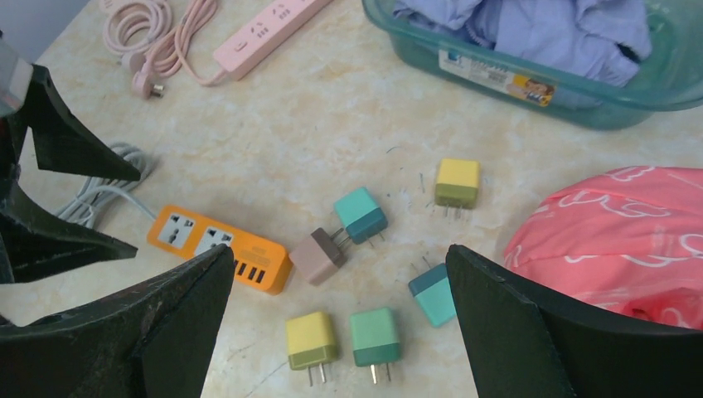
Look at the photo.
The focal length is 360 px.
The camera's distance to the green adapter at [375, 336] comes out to 31 cm.
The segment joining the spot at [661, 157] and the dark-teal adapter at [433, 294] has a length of 27 cm.
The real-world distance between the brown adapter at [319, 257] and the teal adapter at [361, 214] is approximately 6 cm.
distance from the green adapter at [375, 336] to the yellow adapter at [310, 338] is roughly 6 cm
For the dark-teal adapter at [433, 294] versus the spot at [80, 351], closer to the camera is the spot at [80, 351].
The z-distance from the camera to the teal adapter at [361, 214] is 36 cm.
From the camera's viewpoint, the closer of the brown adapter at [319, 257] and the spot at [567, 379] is the spot at [567, 379].
